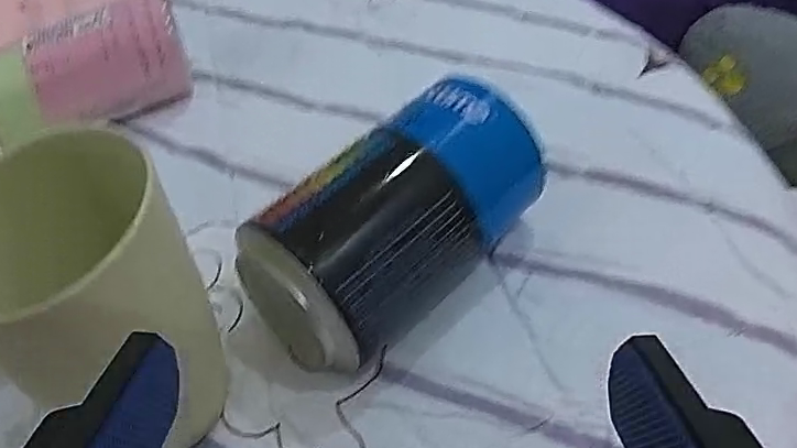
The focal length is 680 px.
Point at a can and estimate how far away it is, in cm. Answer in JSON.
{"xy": [344, 261], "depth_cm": 21.0}
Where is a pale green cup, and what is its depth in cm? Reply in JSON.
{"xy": [56, 251], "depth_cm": 21.6}
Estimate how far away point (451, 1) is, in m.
0.44
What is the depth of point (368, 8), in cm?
44.4
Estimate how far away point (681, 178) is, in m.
0.29
